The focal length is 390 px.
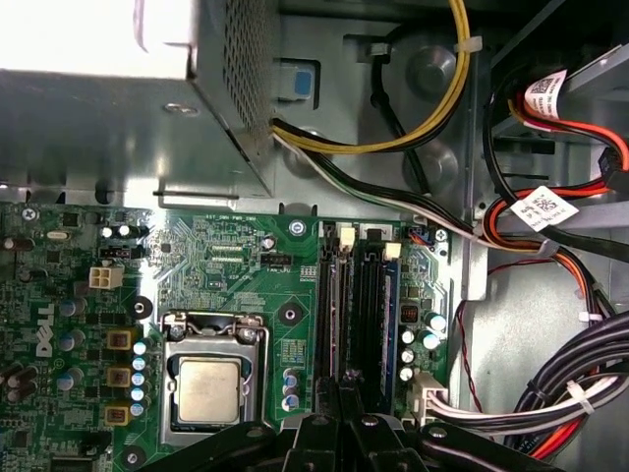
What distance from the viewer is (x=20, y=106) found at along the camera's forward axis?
0.070 metres

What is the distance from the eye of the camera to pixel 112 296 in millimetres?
193

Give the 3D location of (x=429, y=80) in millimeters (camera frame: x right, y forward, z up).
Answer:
(63, 210, 87)

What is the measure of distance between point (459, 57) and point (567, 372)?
0.126 meters

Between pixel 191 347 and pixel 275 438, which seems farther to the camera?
pixel 191 347

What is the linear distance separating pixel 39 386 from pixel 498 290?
0.245 metres

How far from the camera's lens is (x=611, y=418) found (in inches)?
8.60

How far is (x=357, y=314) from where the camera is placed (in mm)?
186

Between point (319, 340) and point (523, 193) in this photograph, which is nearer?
point (523, 193)

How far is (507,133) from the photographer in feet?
0.640

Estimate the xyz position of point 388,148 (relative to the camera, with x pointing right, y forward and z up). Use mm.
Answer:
(32, 164, 39)

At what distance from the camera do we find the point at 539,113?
0.478ft

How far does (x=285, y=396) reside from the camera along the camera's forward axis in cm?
19.5

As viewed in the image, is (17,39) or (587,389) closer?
(17,39)

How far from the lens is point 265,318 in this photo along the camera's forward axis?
195mm

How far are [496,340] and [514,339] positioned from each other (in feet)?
0.035

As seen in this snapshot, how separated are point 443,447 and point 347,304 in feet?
0.321
